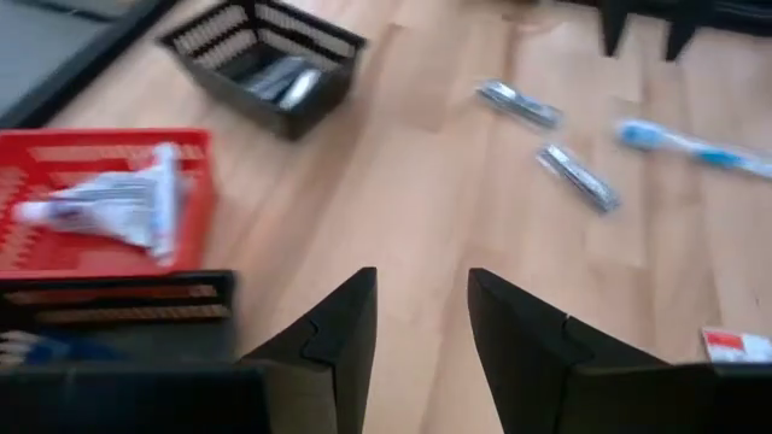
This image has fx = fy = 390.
(1) Is the gripper currently to the right of the black basket seen at (x=250, y=31), so that it must move left?
[1] No
[2] Yes
Solution: 2
(2) Tell me the distance from the viewpoint to the red basket seen at (x=50, y=157).
[1] 5.8 in
[2] 11.1 in
[3] 3.1 in
Solution: 2
(3) Where is the black basket seen at (x=250, y=31) vertically relative to where my hand is pointing, in the wrist camera image?
[1] 4.0 in down
[2] 4.0 in up
Solution: 2
(4) Which side would I find the red basket seen at (x=50, y=157) on relative to my fingers, left or right?
[1] right
[2] left
Solution: 2
(5) Tell me how much farther the gripper must advance to line up with the black basket seen at (x=250, y=31).
[1] 13.7 in
[2] 7.9 in
Solution: 1
